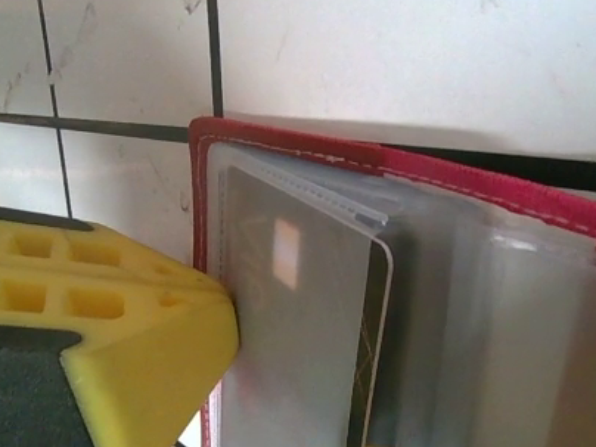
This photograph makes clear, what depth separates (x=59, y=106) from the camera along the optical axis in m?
0.21

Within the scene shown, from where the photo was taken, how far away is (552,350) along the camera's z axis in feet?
0.23

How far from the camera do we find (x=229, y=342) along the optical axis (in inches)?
4.78

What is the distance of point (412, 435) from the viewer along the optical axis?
0.09 meters

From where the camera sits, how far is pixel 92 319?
10.0 cm

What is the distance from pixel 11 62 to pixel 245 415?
0.597ft

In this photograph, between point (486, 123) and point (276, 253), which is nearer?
point (486, 123)

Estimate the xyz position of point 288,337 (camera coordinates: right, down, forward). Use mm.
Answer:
(-2, 21, 105)

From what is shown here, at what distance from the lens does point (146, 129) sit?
0.16 m

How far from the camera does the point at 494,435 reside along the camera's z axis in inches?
3.11

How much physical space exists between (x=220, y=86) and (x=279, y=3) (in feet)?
0.09

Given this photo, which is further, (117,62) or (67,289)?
(117,62)

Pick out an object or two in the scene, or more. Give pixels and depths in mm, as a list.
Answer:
- dark credit card (300,335): 102 mm

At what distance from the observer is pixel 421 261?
0.265 ft

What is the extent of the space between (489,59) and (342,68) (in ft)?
0.10

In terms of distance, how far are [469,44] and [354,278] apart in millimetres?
38

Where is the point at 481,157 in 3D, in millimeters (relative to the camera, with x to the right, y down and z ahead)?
(28, -10, 88)
